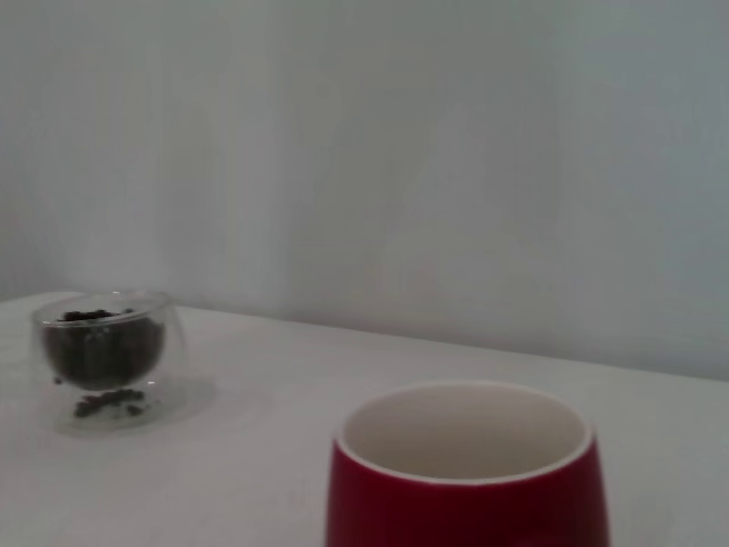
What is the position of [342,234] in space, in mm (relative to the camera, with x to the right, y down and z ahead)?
(-27, -37, 624)

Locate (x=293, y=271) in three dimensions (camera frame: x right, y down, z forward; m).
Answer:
(-0.076, -0.003, 0.664)

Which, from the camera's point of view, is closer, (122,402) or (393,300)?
(122,402)

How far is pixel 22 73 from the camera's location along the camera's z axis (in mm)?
803

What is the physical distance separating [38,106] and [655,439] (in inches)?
28.97

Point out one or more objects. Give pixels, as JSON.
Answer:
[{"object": "cup", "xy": [461, 486]}, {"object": "glass", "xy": [103, 349]}]

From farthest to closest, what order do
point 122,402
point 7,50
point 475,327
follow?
point 7,50 → point 475,327 → point 122,402

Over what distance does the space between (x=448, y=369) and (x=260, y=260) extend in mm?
249

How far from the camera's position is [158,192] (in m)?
0.73

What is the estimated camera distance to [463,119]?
0.54m

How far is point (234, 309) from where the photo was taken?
71.7 cm

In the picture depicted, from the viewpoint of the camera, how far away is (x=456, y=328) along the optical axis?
58.9 centimetres

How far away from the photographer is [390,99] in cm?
56.8

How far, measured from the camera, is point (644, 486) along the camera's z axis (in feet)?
1.20

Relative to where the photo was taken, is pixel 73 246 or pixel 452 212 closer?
pixel 452 212

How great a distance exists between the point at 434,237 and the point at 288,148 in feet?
0.53

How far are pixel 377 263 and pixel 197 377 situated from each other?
0.600 ft

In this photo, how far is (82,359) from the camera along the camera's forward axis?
1.400 feet
